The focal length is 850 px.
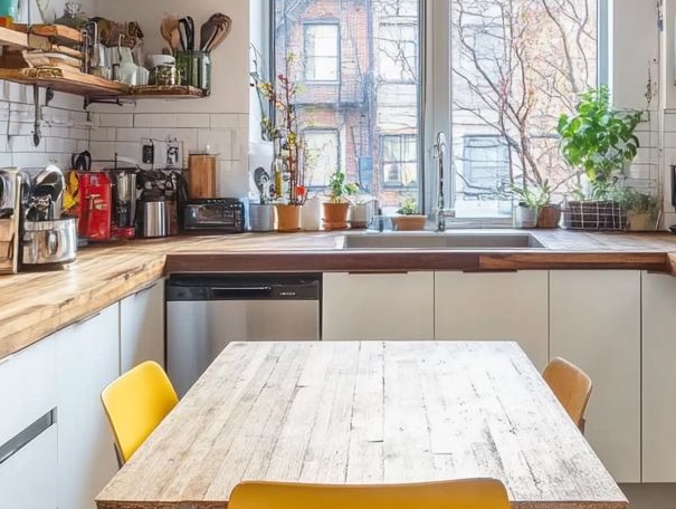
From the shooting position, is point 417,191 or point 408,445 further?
point 417,191

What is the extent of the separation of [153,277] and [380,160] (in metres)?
1.47

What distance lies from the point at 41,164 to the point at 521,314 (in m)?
1.91

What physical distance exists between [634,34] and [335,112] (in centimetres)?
145

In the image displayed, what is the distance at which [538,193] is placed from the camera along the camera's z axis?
12.9 feet

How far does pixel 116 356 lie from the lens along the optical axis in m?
2.81

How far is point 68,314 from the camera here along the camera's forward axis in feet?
7.55

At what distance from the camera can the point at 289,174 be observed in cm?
398

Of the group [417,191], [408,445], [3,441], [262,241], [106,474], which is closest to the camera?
[408,445]

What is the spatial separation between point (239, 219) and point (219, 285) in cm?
62

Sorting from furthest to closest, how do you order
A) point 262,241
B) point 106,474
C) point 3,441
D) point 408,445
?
point 262,241 → point 106,474 → point 3,441 → point 408,445

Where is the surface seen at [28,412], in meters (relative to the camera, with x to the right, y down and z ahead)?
(-0.73, 0.37, 2.15)

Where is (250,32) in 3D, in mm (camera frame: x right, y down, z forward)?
(-397, -1020, 3870)

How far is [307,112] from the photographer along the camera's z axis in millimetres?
4141

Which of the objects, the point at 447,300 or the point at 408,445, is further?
the point at 447,300

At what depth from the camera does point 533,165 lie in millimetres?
4034

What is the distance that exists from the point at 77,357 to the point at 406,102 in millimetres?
2188

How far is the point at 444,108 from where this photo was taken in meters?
4.03

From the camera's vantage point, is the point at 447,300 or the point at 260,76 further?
the point at 260,76

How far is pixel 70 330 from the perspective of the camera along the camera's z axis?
242 cm

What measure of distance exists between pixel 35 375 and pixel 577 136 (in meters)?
2.39

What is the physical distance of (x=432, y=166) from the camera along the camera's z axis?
405cm

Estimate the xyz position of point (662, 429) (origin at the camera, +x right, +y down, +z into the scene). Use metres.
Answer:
(1.18, 0.63, 3.09)
